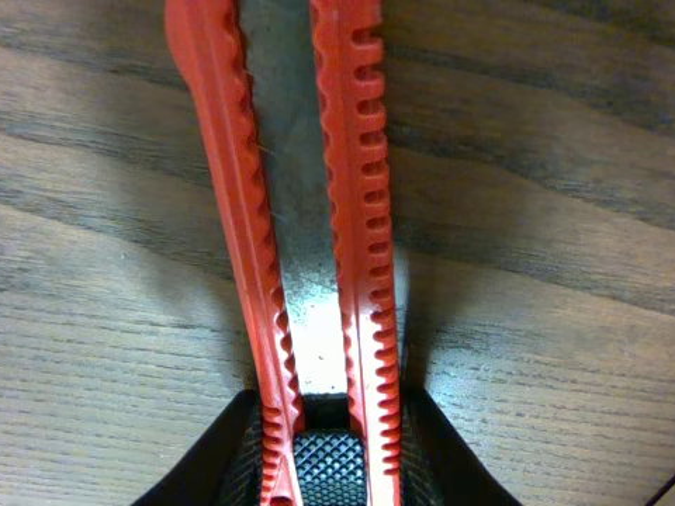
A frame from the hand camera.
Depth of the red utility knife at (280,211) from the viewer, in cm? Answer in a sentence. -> The red utility knife at (280,211) lies at roughly 7 cm from the camera.
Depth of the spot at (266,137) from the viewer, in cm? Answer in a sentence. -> The spot at (266,137) lies at roughly 7 cm from the camera.
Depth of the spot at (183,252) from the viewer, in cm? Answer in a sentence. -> The spot at (183,252) lies at roughly 8 cm from the camera.
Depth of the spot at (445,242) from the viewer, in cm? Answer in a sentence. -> The spot at (445,242) lies at roughly 8 cm from the camera.
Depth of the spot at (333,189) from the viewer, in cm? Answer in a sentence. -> The spot at (333,189) lies at roughly 7 cm from the camera.
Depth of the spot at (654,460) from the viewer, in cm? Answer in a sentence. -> The spot at (654,460) lies at roughly 10 cm from the camera.
